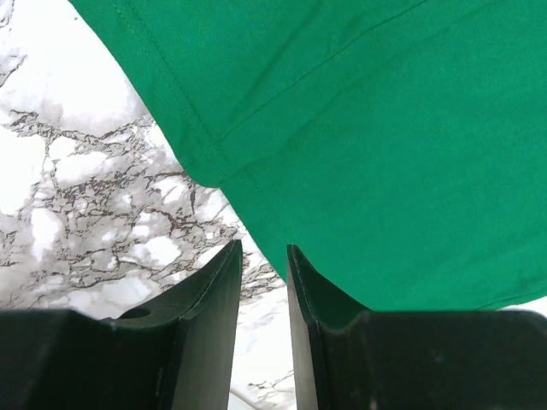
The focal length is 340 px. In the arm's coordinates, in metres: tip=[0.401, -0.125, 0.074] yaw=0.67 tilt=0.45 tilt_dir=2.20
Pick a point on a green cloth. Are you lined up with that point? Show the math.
Green cloth: at (369, 132)
Where the gripper would land: (263, 202)
Gap right in the picture ≈ 0.057 m
Gap up in the picture ≈ 0.042 m
Picture right, in the arm's axes = (cos(yaw), sin(yaw)) = (cos(0.67), sin(0.67)) = (0.784, 0.621)
Picture up, in the arm's axes = (-sin(yaw), cos(yaw)) = (-0.621, 0.784)
Move = gap right × picture right + gap up × picture up = 0.057 × (0.784, 0.621) + 0.042 × (-0.621, 0.784) = (0.019, 0.068) m
Goal = tip + move = (0.401, -0.125) + (0.019, 0.068) = (0.420, -0.057) m
Length of the move = √(0.019² + 0.068²) = 0.071 m
Lined up (within 0.02 m)? 0.071 ≥ 0.02, so no
